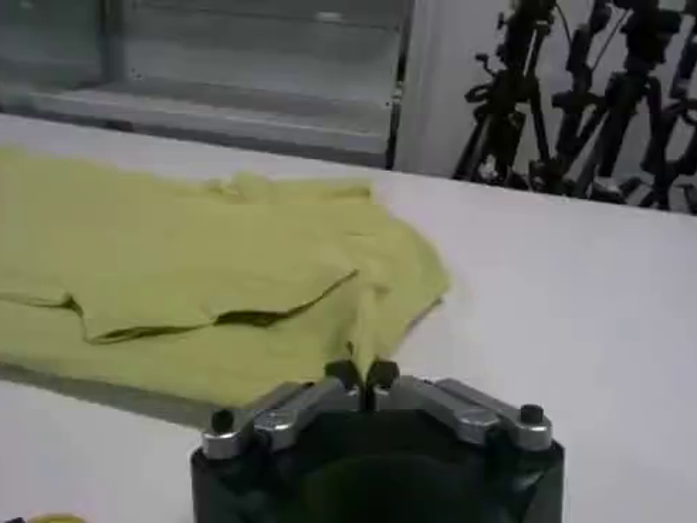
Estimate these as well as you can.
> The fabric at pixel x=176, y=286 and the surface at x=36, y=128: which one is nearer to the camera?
fabric at pixel x=176, y=286
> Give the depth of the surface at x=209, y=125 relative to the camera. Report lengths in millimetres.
1105
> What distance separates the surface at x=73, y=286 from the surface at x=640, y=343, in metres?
0.412
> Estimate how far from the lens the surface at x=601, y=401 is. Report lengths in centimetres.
28.4
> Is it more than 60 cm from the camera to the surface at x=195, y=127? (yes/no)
yes
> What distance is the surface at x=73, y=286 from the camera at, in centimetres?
32.0
